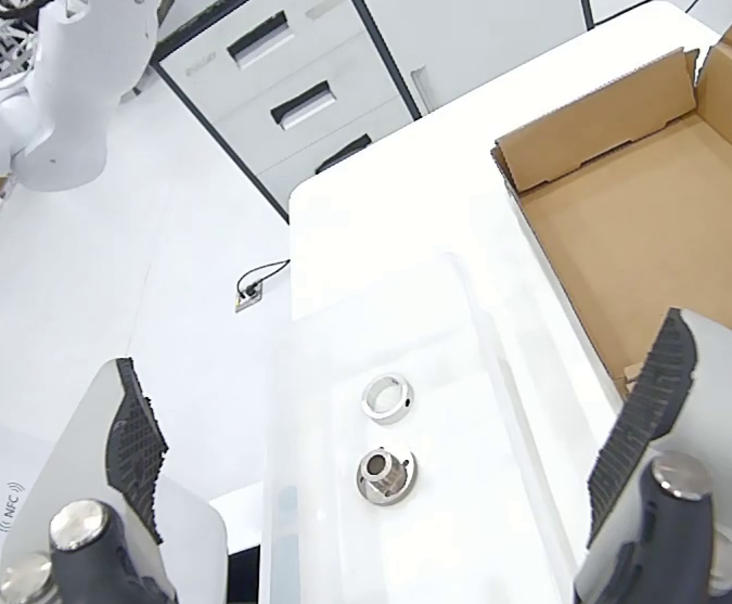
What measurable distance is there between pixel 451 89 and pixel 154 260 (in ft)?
6.265

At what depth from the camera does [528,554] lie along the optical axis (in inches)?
13.87

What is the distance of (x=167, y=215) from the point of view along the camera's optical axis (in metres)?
2.788

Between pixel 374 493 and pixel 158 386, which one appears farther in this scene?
pixel 158 386

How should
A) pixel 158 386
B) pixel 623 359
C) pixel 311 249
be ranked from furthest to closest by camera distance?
pixel 158 386
pixel 311 249
pixel 623 359

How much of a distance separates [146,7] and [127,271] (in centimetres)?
243.3

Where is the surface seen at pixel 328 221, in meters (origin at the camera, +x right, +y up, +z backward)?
(-0.062, 0.113, -0.762)

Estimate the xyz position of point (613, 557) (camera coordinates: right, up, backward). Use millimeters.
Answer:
(35, -37, -70)

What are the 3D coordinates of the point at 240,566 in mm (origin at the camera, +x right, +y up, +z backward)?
(-165, -335, -651)

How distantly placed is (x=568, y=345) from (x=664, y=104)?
0.955ft

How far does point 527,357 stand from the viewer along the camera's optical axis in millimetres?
451

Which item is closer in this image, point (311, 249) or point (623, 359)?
point (623, 359)

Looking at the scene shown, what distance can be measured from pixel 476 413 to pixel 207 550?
0.302m

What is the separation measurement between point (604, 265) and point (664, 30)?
388 millimetres

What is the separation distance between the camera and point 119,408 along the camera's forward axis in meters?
0.103

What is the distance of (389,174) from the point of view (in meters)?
0.748

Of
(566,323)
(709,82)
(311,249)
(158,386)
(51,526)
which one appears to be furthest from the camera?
(158,386)

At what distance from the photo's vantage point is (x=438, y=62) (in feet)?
3.363

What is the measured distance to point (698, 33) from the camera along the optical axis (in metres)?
0.598

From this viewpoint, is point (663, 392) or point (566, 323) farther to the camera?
point (566, 323)

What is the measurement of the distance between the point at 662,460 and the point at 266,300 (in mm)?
1895

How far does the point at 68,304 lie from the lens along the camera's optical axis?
2.725 metres

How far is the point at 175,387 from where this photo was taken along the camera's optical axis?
1.896 metres
